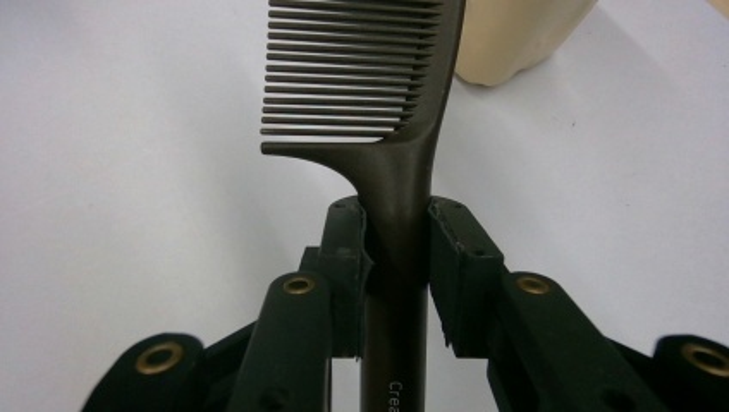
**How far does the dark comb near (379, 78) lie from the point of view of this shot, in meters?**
0.085

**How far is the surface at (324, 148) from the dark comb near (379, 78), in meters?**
0.020

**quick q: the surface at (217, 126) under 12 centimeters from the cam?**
No.

